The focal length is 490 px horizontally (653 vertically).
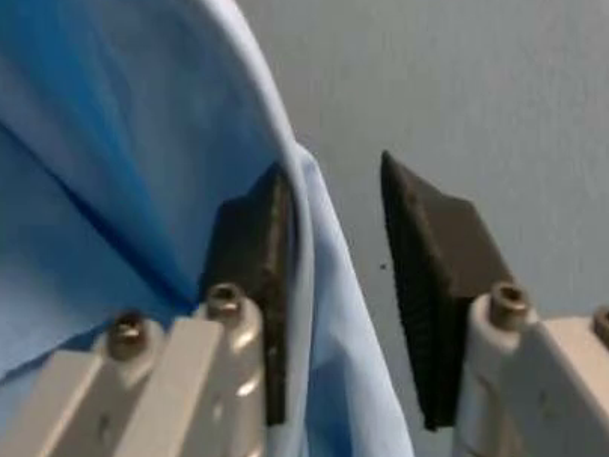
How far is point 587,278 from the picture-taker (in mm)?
393

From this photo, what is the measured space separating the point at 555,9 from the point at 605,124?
0.079m

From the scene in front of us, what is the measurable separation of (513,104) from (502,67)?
25 millimetres

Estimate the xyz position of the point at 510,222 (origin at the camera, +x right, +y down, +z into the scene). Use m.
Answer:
(0.173, -0.004, 0.415)

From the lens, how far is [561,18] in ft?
1.293

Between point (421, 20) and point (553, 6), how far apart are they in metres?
0.106

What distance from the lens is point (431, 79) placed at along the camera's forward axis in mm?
436

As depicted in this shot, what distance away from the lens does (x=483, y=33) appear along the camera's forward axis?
16.39 inches

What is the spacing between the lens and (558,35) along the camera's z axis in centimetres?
39.6

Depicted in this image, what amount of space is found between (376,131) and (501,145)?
10.9 centimetres

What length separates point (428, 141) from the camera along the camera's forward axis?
439mm

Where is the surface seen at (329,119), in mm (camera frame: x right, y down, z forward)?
(24, -80, 476)

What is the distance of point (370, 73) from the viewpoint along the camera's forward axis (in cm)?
45.8

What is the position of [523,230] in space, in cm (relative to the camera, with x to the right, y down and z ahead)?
(18.2, 0.1, 41.1)

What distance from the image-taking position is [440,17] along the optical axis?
429 mm

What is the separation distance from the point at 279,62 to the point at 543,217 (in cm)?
26.7

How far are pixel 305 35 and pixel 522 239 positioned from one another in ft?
0.803

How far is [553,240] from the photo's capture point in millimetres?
402
